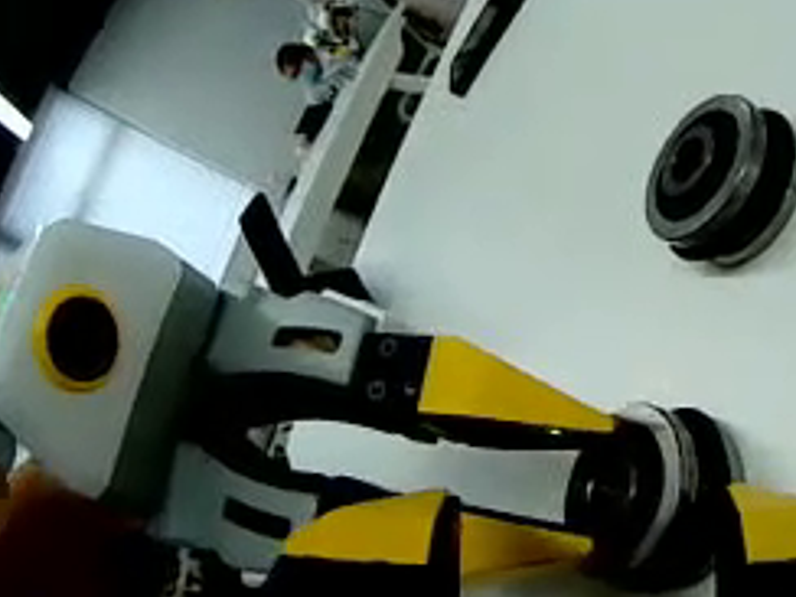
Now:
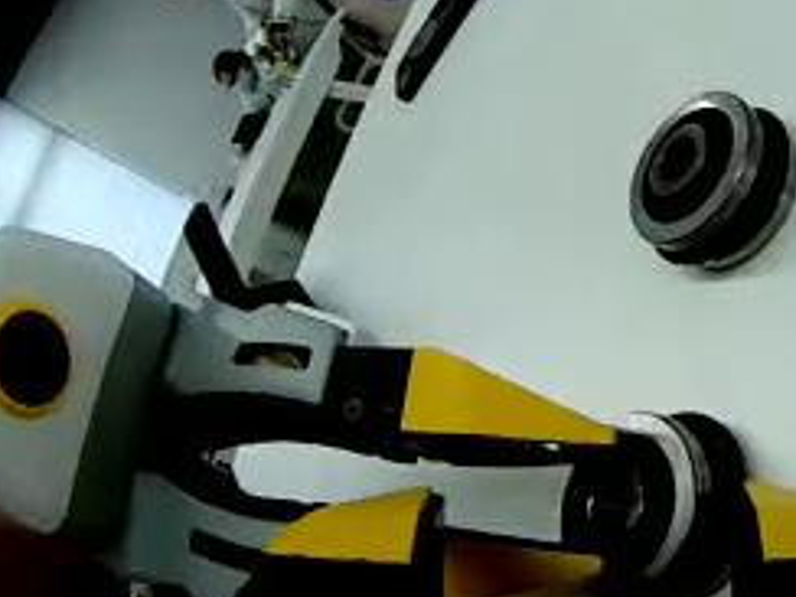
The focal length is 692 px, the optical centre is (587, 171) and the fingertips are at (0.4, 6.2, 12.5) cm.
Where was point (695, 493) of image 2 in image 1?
[681, 486]
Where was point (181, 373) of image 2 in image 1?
[222, 354]
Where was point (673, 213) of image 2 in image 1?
[682, 211]
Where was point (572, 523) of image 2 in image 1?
[574, 505]
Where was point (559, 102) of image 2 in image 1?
[594, 100]
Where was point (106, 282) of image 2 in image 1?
[155, 270]
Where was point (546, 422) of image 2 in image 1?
[552, 409]
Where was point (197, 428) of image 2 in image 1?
[236, 405]
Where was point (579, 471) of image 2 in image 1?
[583, 457]
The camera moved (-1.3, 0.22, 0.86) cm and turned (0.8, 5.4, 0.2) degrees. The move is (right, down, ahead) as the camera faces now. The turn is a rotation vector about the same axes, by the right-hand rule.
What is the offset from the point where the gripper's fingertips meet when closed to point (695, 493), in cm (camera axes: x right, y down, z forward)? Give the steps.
Same point in image 1: (681, 486)
Lens distortion: large, but it mostly cancels out here
Corrected for the turn = (681, 486) rotated by (-0.8, -5.4, -0.2) degrees = (617, 495)
Shift in x = 617 - 695 = -78 px
Pixels from centre = 617 - 587 = 30 px
Depth = (focal length × move right - pixels from centre × move ahead) / shift = (692 × (-1.3) - 30 × 0.86) / (-78) = (-899.6 - 25.8) / (-78) = -925.4 / (-78) = 11.9 cm
Right of the camera ≈ 2.0 cm
Down from the camera ≈ 6.1 cm
Offset = (right, down, depth) - fingertips = (2.0, 6.1, 11.9) - (0.4, 6.2, 12.5) = (1.6, -0.1, -0.6) cm
Between the fingers? yes
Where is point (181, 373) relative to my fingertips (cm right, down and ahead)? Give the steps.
Same point in image 1: (222, 354)
Lens distortion: too large to triangulate
Depth by eye ≈ 15.5 cm
Right of the camera ≈ -10.8 cm
Down from the camera ≈ 5.3 cm
Offset = (right, down, depth) - fingertips = (-10.8, 5.3, 15.5) - (0.4, 6.2, 12.5) = (-11.2, -0.9, 3.0) cm
Between the fingers? no
